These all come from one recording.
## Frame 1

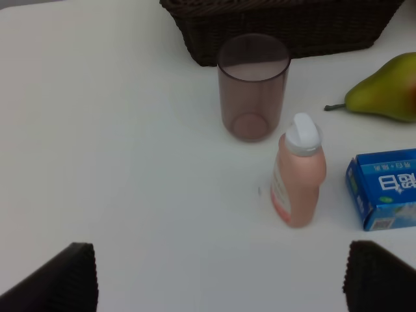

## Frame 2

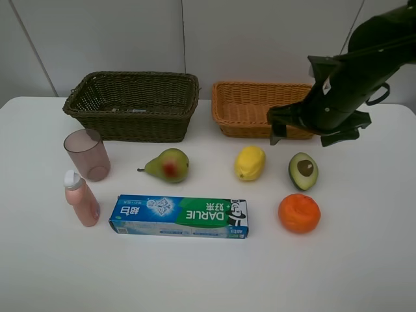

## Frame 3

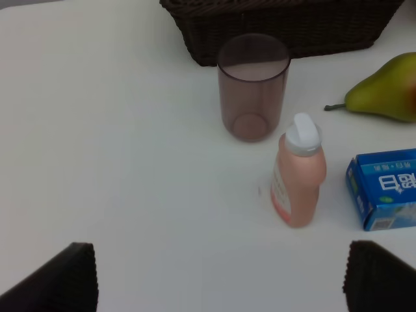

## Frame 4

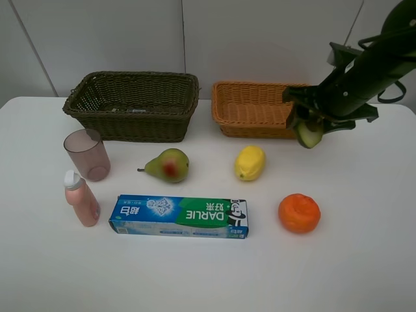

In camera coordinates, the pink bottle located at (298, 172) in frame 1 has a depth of 25.5 cm.
